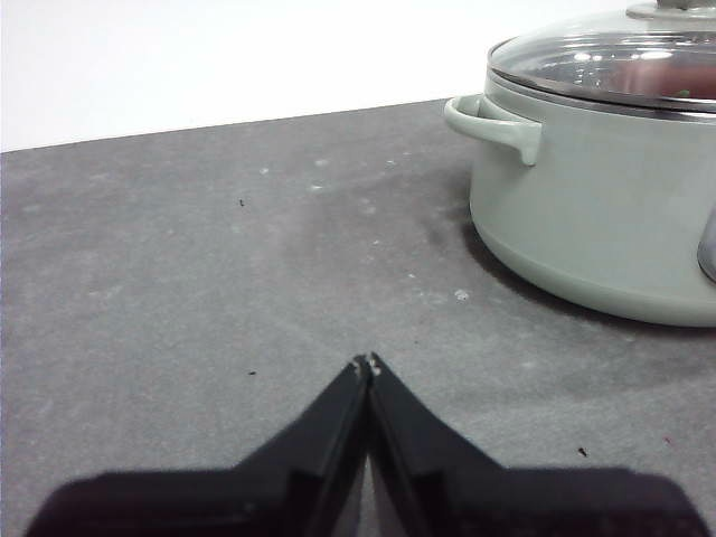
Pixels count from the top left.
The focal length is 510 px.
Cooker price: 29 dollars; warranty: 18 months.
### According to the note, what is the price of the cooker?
The cooker's price is 29 dollars.

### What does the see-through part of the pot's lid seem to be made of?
It seems to be made of clear glass.

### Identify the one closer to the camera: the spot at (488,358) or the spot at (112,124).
spot at (488,358)

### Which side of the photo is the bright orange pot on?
The right, but it's pale grey-green, not orange.

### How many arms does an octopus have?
An octopus has eight arms.

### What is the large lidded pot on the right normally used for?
It is normally used for cooking food.

